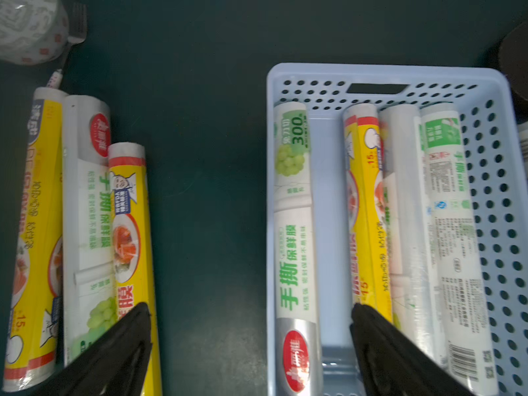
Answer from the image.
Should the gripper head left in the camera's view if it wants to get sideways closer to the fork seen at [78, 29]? yes
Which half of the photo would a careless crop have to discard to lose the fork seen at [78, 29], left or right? left
